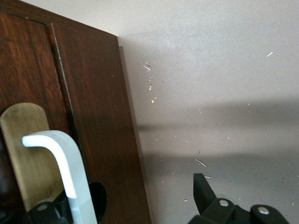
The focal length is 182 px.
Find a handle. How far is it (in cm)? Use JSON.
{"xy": [65, 159], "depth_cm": 10.9}
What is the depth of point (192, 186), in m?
0.251
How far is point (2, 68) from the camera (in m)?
0.111
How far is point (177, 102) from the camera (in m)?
0.233
